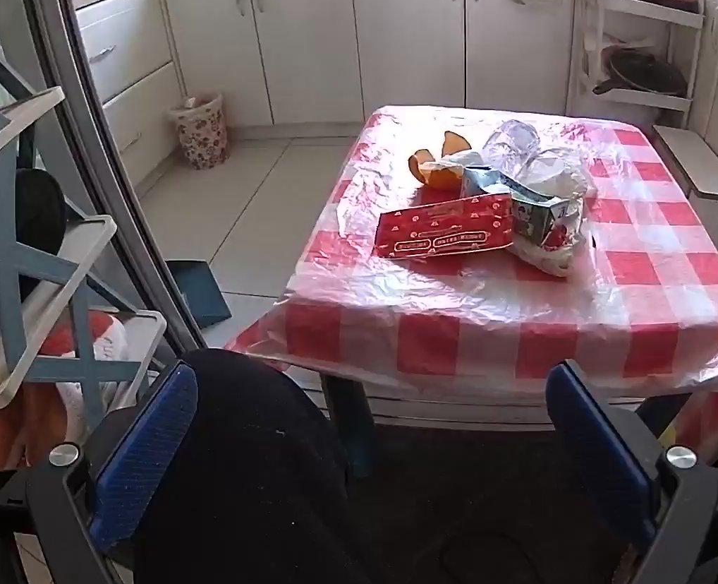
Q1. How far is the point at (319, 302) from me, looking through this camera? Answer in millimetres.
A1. Roughly 415 mm

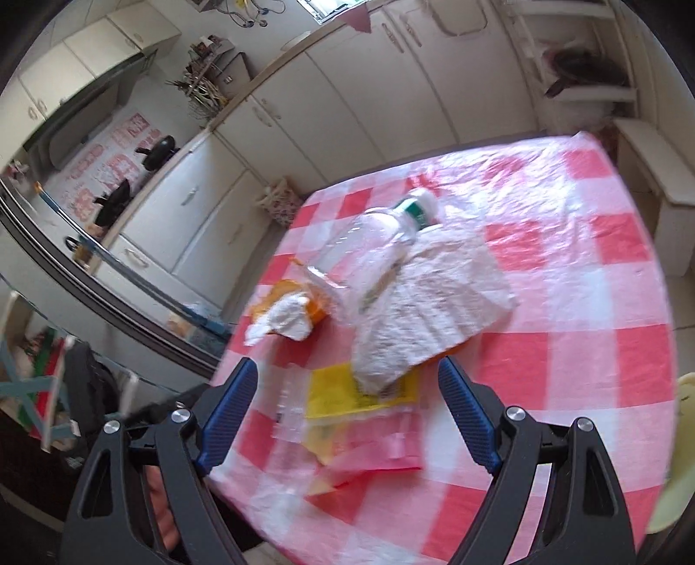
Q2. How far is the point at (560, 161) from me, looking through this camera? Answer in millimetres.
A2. Roughly 208 mm

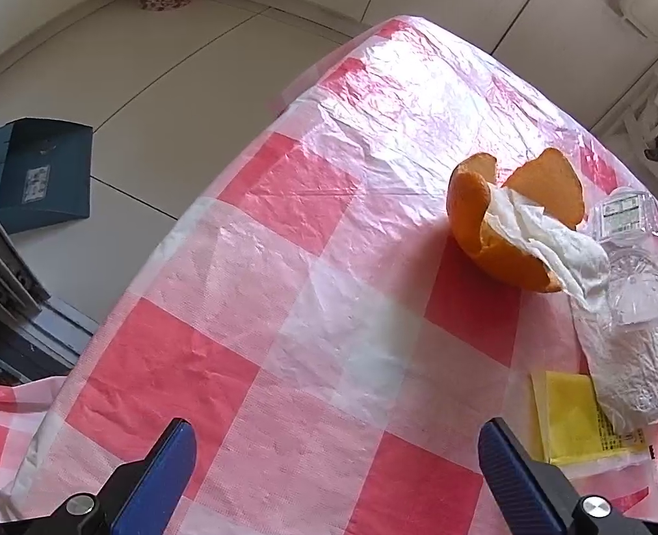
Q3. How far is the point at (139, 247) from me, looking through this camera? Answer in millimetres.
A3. Roughly 612 mm

